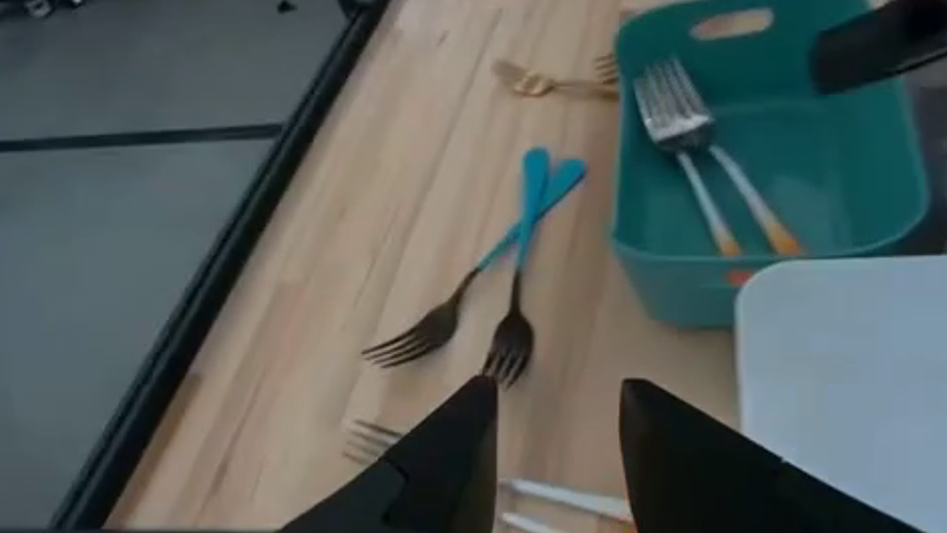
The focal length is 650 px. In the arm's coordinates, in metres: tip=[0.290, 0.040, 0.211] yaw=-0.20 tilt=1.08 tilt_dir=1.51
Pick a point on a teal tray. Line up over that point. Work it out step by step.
Teal tray: at (879, 188)
Going straight down, the gripper lands: below the image
Offset right in the image ≈ 0.145 m
Offset up in the image ≈ 0.209 m
Image right, in the arm's axes = (cos(yaw), sin(yaw)) = (cos(-0.20), sin(-0.20)) = (0.980, -0.199)
Image up, in the arm's axes = (-sin(yaw), cos(yaw)) = (0.199, 0.980)
Move = offset right × image right + offset up × image up = 0.145 × (0.980, -0.199) + 0.209 × (0.199, 0.980) = (0.184, 0.176) m
New position = tip + move = (0.290, 0.040) + (0.184, 0.176) = (0.474, 0.216) m
Length of the move = √(0.184² + 0.176²) = 0.255 m
Lined up already (within 0.02 m)? 0.255 ≥ 0.02, so no
